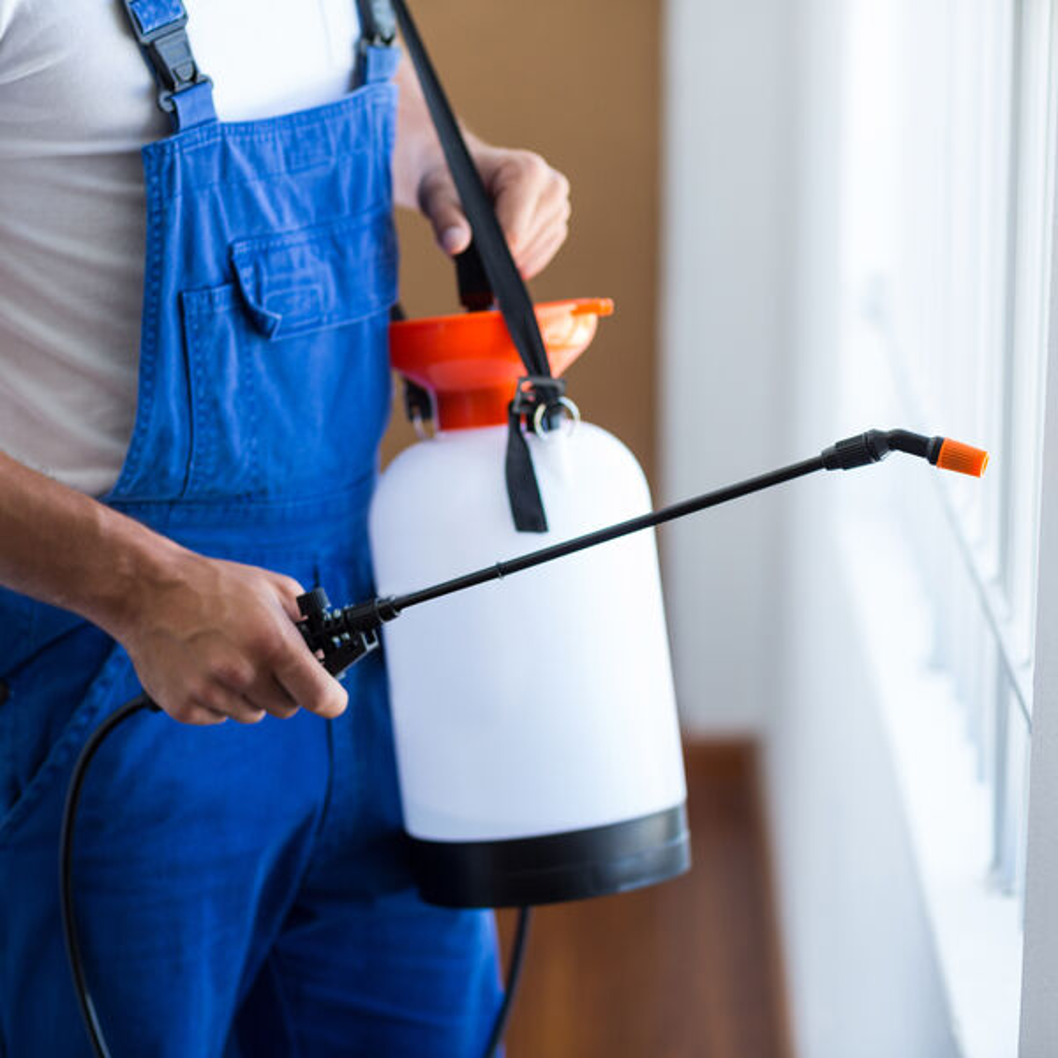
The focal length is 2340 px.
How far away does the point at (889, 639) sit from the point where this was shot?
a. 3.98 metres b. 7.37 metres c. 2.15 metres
c. 2.15 metres
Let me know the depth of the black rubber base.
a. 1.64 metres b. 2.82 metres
a. 1.64 metres
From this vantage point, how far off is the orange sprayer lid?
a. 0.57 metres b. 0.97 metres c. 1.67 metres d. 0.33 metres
c. 1.67 metres
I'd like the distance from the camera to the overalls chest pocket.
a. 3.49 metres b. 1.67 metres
b. 1.67 metres
